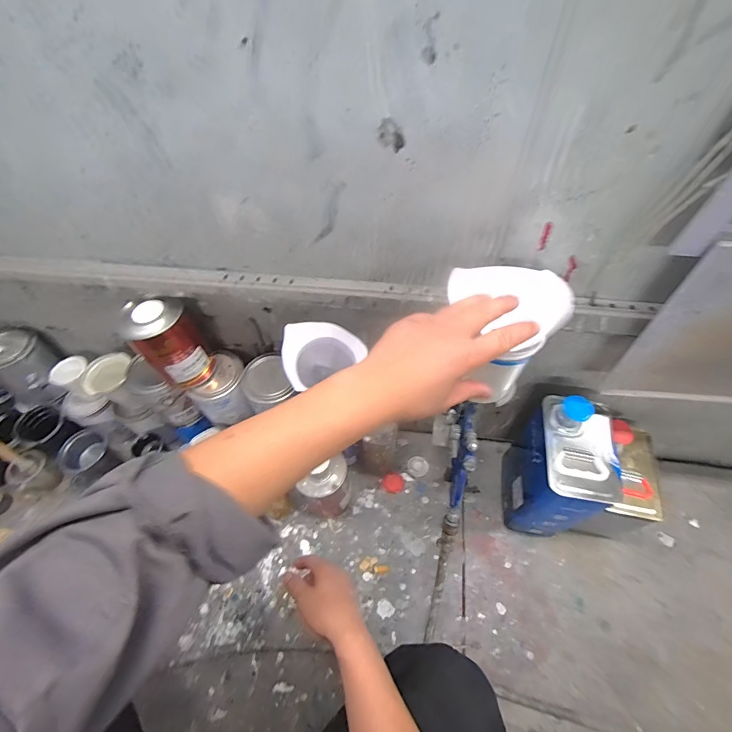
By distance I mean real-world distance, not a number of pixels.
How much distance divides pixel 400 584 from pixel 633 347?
0.58 m

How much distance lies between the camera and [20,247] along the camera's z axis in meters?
0.59

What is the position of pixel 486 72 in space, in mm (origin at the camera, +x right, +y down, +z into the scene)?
(106, -258, 332)

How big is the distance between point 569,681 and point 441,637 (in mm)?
217

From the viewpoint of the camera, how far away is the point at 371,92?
353 mm

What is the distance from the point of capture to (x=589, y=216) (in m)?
0.42

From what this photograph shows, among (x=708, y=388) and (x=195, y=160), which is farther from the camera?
(x=708, y=388)

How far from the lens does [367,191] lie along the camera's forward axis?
43.3 centimetres

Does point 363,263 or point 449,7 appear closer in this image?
point 449,7

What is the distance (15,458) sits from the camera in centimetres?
81.0

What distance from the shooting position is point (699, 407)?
2.446ft

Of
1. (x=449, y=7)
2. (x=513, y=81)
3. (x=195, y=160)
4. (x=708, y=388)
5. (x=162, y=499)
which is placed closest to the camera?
(x=162, y=499)

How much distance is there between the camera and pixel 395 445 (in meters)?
0.86

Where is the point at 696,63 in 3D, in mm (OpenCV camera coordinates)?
(272, -249, 311)

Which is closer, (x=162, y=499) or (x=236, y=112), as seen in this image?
(x=162, y=499)

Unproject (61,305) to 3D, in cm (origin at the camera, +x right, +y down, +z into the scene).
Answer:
(-59.1, -11.7, 73.2)

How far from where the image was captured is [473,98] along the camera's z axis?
349 millimetres

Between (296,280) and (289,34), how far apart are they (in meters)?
0.28

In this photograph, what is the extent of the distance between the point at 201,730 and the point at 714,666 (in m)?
0.86

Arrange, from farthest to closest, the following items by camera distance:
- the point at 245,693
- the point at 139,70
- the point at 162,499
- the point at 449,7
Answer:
the point at 245,693 > the point at 139,70 > the point at 449,7 > the point at 162,499

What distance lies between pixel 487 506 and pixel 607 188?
633 mm

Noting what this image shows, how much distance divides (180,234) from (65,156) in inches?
5.54

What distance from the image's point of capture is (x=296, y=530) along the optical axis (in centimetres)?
79.0
